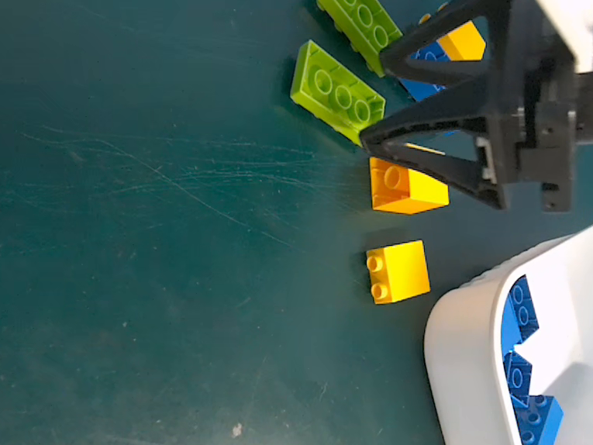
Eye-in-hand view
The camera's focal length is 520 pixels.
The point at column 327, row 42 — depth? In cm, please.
That's 32.1 centimeters.

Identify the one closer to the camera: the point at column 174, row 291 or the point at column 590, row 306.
The point at column 174, row 291 is closer to the camera.

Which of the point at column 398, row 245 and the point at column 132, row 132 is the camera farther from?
The point at column 398, row 245 is the more distant one.

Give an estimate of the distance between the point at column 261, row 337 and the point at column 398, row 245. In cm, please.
Somewhere around 10.6 centimeters.

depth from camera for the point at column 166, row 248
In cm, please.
It's roughly 23.9 centimeters from the lens.

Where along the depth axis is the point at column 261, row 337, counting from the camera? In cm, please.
I'd estimate 26.3 centimeters.

